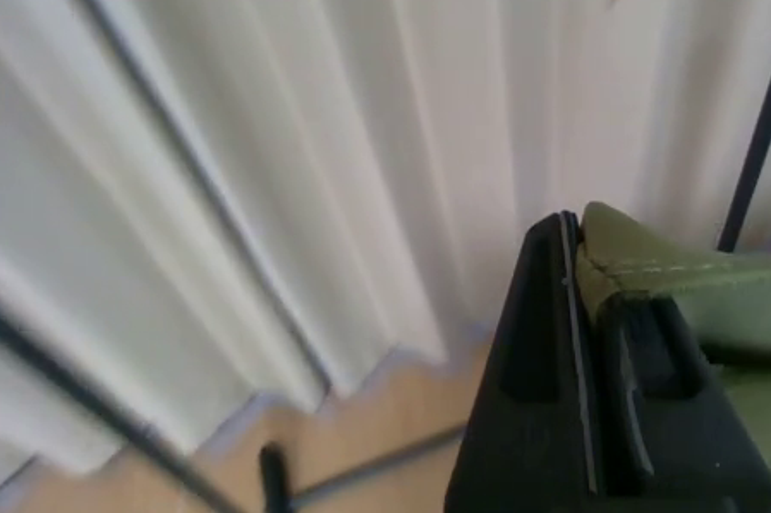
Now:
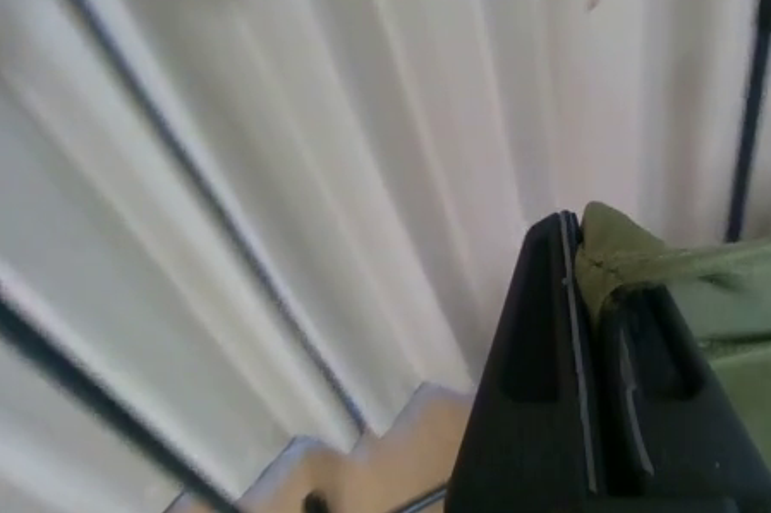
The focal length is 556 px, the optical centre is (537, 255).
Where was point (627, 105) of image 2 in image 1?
[639, 90]
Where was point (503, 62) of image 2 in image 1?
[513, 29]
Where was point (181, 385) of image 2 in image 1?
[140, 331]
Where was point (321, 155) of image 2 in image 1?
[307, 107]
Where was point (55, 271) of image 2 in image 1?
[4, 203]
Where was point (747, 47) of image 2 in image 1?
out of view
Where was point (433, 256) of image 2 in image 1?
[418, 225]
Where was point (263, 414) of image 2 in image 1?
[227, 365]
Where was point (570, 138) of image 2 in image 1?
[575, 117]
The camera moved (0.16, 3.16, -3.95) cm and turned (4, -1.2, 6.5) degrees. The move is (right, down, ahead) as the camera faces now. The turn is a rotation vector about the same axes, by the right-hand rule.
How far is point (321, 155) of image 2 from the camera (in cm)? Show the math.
In image 1: (307, 107)
Lens distortion: small
Corrected for the turn = (307, 107) rotated by (-4, 1.2, -6.5) degrees = (311, 174)
Parallax in y = 174 - 155 = 19 px
Pixels from centre = 174 - 255 = -81 px
Depth = (focal length · move down - pixels from centre · move ahead) / parallax = (556 · 3.16 - (-81) · (-3.95)) / 19 = (1756.96 - 319.95) / 19 = 1437.01 / 19 = 75.6 cm
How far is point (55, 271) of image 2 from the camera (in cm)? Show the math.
In image 1: (4, 203)
Lens distortion: too large to triangulate
Estimated depth ≈ 66.6 cm
